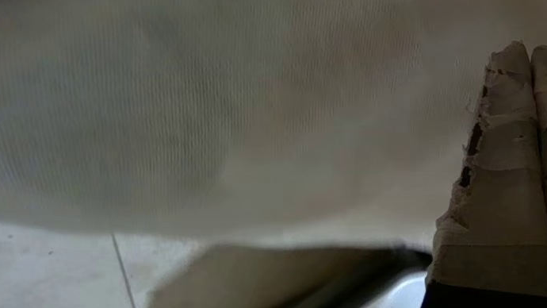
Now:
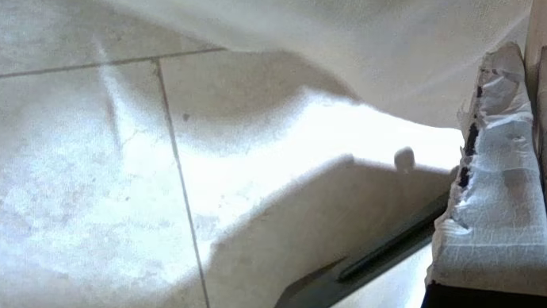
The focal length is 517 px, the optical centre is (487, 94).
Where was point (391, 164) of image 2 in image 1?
hidden
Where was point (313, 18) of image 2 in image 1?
[110, 215]
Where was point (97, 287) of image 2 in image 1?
out of view
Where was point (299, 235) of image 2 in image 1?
[242, 276]
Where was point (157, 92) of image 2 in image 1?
hidden
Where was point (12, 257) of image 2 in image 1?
out of view
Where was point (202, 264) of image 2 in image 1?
out of view
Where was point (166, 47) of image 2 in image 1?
hidden
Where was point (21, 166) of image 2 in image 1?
out of view
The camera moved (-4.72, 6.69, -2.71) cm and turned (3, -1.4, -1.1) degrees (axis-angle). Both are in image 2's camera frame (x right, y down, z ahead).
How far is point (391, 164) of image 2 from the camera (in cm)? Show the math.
In image 1: hidden, so can't triangulate
Estimated depth ≈ 64.8 cm
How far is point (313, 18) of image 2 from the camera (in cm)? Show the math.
In image 1: (110, 215)
Lens distortion: small
Without the rotation = (110, 215) rotated by (-3, 1.4, 1.1) degrees = (122, 234)
Shift in y = 234 - 18 = 216 px
Pixels from centre = 234 - 94 = 140 px
Depth = (focal length × move down - pixels from centre × move ahead) / shift = (517 × 6.69 - 140 × (-2.71)) / 216 = (3458.73 - (-379.4)) / 216 = 3838.13 / 216 = 17.8 cm
